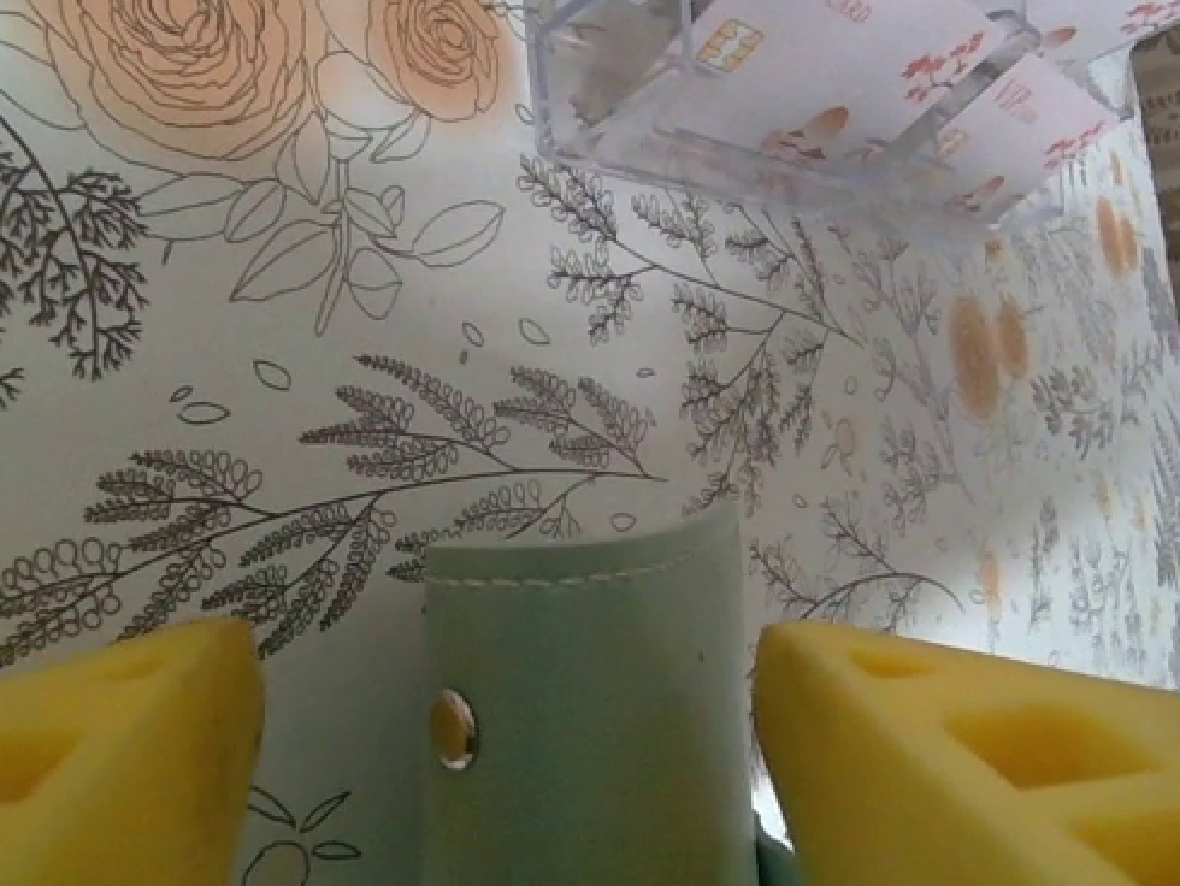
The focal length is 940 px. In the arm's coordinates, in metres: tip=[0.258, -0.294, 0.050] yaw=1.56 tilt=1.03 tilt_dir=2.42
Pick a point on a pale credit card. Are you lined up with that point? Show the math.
Pale credit card: at (827, 46)
Spot straight below the gripper: (546, 655)
Error right in the image ≈ 0.074 m
Error up in the image ≈ 0.098 m
Image right, in the arm's axes = (cos(yaw), sin(yaw)) = (cos(1.56), sin(1.56)) = (0.011, 1.000)
Image up, in the arm's axes = (-sin(yaw), cos(yaw)) = (-1.000, 0.011)
Move = error right × image right + error up × image up = 0.074 × (0.011, 1.000) + 0.098 × (-1.000, 0.011) = (-0.097, 0.075) m
New position = tip + move = (0.258, -0.294) + (-0.097, 0.075) = (0.161, -0.219) m
Length of the move = √((-0.097)² + 0.075²) = 0.123 m
Lined up (within 0.02 m)? 0.123 ≥ 0.02, so no
